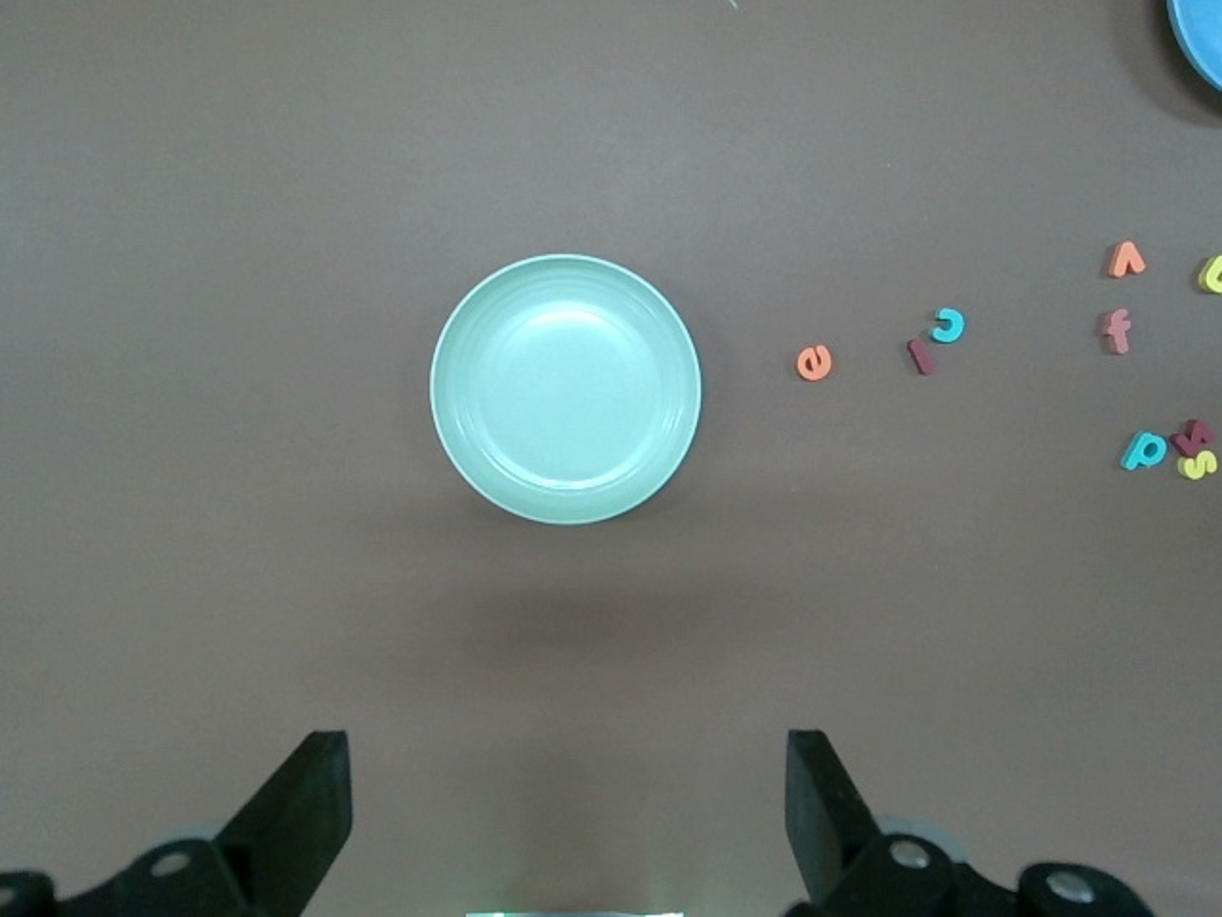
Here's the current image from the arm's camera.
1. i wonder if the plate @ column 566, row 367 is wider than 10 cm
Yes.
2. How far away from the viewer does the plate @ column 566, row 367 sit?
55.6 cm.
